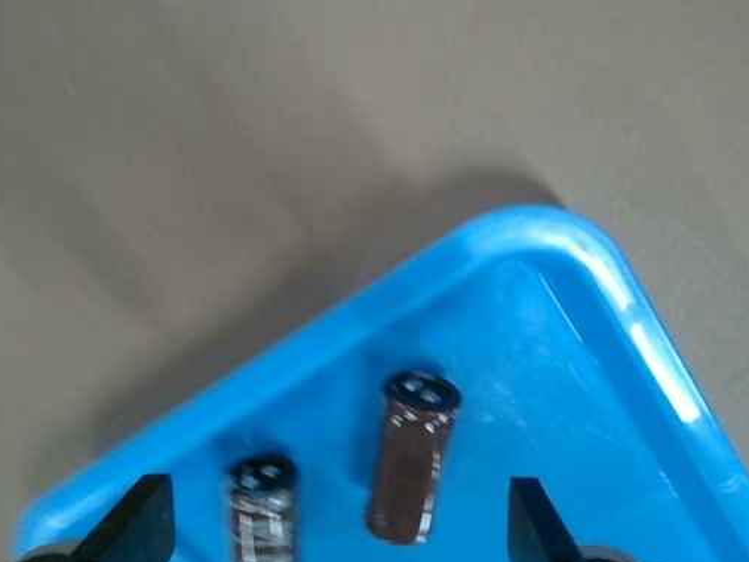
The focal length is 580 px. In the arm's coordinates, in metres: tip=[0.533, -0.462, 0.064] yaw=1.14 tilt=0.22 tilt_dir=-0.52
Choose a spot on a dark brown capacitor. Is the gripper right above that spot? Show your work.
Dark brown capacitor: pixel (423, 402)
Going straight down, the gripper lands at: (354, 394)
Gap right in the image ~ 0.027 m
Gap up in the image ~ 0.009 m
Image right, in the arm's axes = (cos(yaw), sin(yaw)) = (cos(1.14), sin(1.14)) = (0.418, 0.909)
Image up, in the arm's axes = (-sin(yaw), cos(yaw)) = (-0.909, 0.418)
Move = gap right * image right + gap up * image up = 0.027 * (0.418, 0.909) + 0.009 * (-0.909, 0.418) = (0.003, 0.028) m
Goal = tip + move = (0.533, -0.462) + (0.003, 0.028) = (0.536, -0.434) m
Length of the move = sqrt(0.003**2 + 0.028**2) = 0.028 m
Lined up (within 0.02 m)? 0.028 >= 0.02, so no
